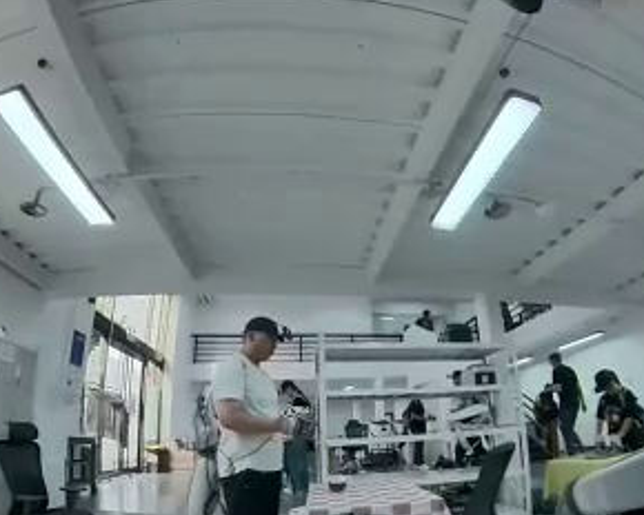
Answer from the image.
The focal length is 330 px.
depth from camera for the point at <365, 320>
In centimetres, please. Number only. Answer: 567.2
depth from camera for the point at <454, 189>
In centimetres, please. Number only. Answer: 231.4
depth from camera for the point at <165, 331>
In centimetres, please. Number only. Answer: 552.6
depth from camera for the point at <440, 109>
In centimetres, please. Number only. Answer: 205.2
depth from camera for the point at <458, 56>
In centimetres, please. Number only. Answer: 177.9
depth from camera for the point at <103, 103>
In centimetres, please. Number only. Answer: 187.5
